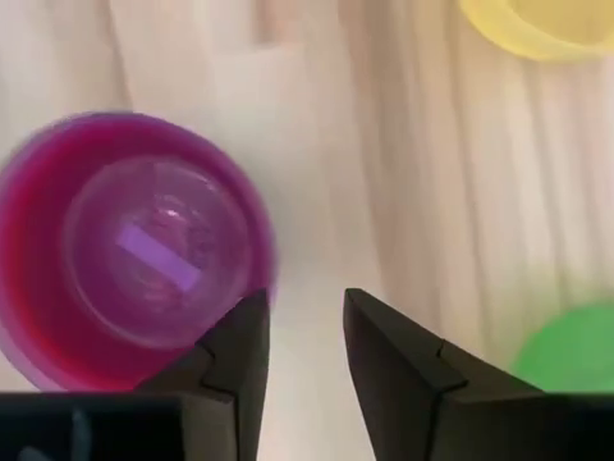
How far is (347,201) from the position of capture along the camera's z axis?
21.9 centimetres

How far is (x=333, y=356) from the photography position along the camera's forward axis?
0.228 meters

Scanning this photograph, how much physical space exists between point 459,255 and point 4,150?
252mm

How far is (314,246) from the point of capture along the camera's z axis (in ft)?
0.726

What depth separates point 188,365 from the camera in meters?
0.064

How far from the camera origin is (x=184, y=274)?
211 mm

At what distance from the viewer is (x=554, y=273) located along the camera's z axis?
0.225 meters

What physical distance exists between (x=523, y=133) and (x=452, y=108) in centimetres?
3.8

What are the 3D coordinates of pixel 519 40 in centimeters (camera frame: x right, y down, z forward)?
(10.4, -9.3, 21.1)

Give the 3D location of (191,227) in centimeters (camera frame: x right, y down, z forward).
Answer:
(-6.0, -0.2, 21.0)

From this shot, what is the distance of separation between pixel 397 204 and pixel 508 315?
84 mm

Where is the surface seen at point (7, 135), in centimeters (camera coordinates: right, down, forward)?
(-16.4, -5.2, 21.2)

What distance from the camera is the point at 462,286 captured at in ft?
0.737

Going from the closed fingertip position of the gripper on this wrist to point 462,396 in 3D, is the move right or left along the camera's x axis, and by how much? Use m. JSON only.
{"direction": "right", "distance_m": 0.020}

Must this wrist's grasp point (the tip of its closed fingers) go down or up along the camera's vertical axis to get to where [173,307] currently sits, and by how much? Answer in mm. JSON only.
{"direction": "down", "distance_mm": 21}

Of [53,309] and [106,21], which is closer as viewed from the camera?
[53,309]

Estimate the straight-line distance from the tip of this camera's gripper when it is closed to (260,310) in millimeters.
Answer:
23

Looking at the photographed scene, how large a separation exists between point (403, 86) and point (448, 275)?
0.101m

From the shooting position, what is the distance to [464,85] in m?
0.214

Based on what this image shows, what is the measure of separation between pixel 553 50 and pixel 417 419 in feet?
0.680

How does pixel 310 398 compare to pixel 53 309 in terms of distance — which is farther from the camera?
pixel 310 398

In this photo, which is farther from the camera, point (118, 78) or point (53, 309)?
point (118, 78)

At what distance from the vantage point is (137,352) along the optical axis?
19.8cm

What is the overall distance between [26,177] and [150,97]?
0.076m

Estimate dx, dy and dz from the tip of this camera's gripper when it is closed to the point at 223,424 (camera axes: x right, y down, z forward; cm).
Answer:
(-1.1, 0.4, -6.1)
